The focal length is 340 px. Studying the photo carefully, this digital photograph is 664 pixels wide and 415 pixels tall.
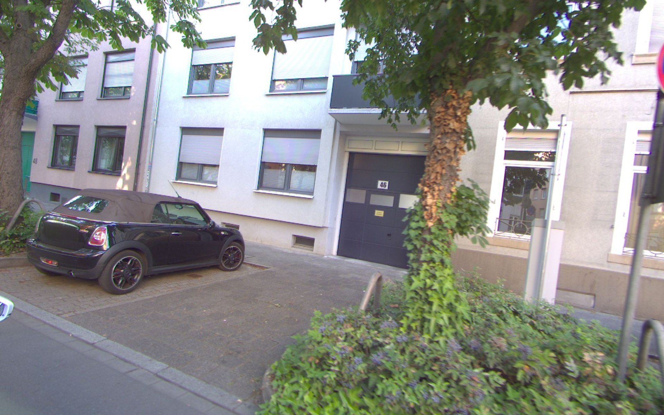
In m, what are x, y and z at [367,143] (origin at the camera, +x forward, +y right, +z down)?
(9.92, 0.98, -2.06)

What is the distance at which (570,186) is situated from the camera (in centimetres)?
734

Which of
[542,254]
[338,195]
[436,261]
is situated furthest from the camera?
[338,195]

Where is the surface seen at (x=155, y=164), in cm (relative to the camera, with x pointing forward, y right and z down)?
(1278, -665, -188)

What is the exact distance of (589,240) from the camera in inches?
283

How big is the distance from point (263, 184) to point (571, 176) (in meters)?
8.21

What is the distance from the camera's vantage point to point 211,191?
38.0 feet

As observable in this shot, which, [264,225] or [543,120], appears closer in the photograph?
[543,120]

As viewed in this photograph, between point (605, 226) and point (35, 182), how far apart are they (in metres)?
22.0

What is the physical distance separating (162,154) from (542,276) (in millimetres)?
12519

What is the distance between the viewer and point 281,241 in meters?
10.5

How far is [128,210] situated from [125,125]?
10.6 meters

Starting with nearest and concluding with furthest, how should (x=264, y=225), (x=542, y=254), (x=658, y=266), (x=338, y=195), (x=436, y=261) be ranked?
(x=436, y=261) → (x=542, y=254) → (x=658, y=266) → (x=338, y=195) → (x=264, y=225)

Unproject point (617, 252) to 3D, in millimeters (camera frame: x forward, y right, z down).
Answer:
(6979, 5800, 708)

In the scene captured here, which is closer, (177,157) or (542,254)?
(542,254)

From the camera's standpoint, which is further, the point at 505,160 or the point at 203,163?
the point at 203,163

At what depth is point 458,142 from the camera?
2.83 m

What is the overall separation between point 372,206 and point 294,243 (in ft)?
8.61

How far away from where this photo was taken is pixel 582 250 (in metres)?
7.26

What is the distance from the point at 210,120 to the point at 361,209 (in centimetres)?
612

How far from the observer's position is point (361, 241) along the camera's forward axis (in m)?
10.00

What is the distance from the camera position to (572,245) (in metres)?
7.32

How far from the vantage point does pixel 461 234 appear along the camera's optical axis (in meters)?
2.94
